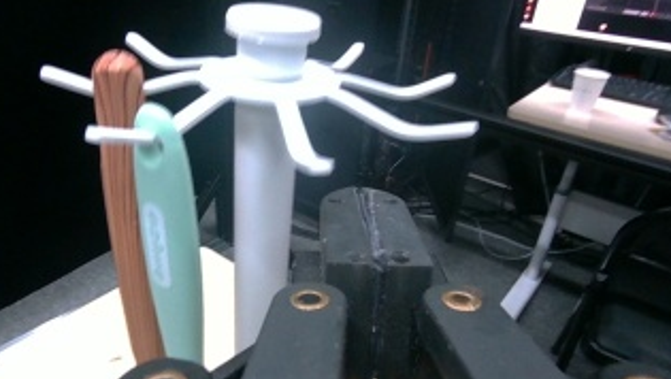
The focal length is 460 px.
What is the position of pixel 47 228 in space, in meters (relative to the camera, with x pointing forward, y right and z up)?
(1.369, -0.875, -0.120)

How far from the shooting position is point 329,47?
1476 mm

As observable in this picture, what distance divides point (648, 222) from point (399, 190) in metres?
1.435

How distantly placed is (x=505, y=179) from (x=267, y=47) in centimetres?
224.8

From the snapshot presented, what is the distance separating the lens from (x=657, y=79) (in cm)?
151.3

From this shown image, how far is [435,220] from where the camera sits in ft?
6.802

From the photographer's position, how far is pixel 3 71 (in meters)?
1.124

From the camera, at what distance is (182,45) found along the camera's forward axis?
1.549m

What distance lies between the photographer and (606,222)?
1521mm

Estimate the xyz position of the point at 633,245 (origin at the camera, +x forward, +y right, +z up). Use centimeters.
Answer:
(86.0, 54.5, -10.4)

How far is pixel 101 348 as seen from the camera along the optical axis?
1.802 feet

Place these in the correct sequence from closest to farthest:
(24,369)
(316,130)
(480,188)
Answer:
1. (24,369)
2. (316,130)
3. (480,188)

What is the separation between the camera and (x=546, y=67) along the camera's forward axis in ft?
5.734

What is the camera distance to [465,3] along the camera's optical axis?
1779 mm

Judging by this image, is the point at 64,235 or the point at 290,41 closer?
the point at 290,41

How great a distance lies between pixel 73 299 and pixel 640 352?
59.40 inches

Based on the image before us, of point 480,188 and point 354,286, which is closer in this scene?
point 354,286

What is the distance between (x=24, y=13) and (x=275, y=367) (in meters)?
1.388

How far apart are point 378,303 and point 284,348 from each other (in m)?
0.026

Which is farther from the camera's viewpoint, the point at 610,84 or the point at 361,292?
the point at 610,84

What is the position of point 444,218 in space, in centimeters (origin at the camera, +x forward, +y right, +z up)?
(184.0, 42.6, -11.4)

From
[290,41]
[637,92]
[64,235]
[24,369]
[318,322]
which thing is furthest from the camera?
[64,235]

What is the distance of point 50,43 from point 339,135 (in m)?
0.978
